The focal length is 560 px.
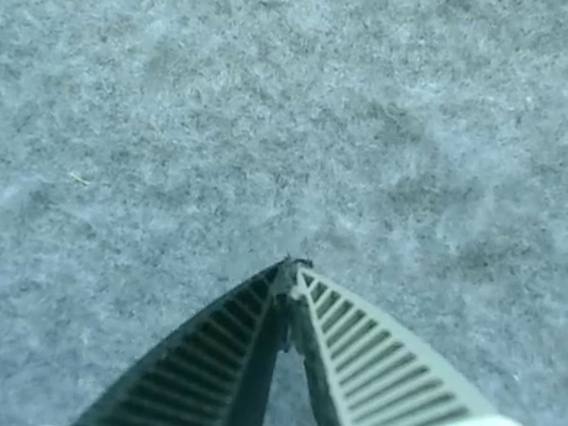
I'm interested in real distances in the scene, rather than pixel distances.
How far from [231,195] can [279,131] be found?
0.83 inches

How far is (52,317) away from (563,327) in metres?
0.127

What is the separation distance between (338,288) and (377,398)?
1.24 inches

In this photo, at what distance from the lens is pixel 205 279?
5.60 inches

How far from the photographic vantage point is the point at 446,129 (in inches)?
5.67

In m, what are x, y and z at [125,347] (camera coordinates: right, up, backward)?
(-0.039, -0.033, -0.141)

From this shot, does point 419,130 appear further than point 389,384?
Yes

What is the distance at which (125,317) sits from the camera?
0.466ft

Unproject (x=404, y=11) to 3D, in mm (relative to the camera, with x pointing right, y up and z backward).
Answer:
(33, 55, -149)

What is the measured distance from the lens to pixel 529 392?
13.4 cm

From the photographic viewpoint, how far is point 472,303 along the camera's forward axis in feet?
0.453

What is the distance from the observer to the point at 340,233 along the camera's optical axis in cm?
14.2

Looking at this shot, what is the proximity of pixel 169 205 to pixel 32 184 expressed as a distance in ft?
0.118

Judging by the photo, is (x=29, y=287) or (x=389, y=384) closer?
(x=389, y=384)

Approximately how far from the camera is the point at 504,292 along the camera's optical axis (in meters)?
0.138

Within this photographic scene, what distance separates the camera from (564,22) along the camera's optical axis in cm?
14.6

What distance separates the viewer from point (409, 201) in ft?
0.466

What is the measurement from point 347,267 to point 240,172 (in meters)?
0.037

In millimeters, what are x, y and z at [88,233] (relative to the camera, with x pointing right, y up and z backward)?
(-50, -5, -145)

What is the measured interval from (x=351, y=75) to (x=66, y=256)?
0.087 m

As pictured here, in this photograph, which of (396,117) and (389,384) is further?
(396,117)
